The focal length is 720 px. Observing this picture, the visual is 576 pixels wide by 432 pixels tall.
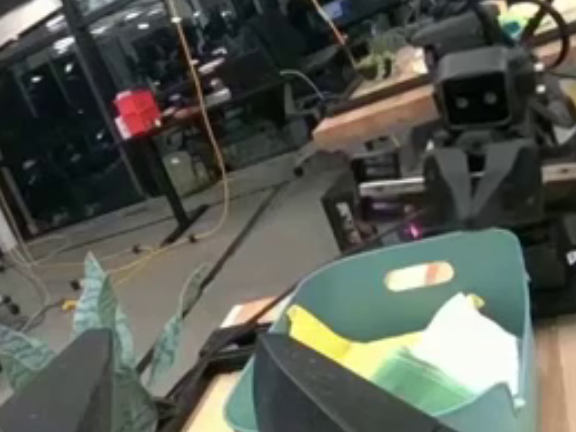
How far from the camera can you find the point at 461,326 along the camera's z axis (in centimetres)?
54.9

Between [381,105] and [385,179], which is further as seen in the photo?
[381,105]

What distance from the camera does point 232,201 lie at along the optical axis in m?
5.067

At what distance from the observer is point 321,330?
2.136ft

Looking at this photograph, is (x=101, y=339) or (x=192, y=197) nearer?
(x=101, y=339)

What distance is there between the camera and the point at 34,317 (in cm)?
425.9

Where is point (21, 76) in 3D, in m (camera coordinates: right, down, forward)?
(-2.001, -1.060, 5.197)

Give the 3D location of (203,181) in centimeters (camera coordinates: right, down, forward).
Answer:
(-59.9, -24.0, 505.3)

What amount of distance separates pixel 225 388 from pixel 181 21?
172.70 inches

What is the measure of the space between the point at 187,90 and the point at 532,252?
431.6 cm

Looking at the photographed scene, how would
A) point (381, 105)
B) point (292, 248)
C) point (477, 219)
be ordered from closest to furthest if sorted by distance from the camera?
point (477, 219) → point (381, 105) → point (292, 248)

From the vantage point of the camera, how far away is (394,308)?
0.694m

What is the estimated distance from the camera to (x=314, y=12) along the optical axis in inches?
184.03

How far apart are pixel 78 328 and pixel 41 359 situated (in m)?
0.076

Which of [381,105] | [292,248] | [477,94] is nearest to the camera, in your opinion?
[477,94]

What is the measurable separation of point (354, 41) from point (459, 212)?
4.270 m

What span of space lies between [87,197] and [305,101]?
186.2 centimetres

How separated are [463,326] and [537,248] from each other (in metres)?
0.197

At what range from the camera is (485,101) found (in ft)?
1.820

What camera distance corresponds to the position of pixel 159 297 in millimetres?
3847

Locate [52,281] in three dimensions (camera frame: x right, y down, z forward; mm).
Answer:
(-1637, 457, 4825)

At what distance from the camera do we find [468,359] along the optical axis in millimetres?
531

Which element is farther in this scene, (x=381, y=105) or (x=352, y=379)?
(x=381, y=105)
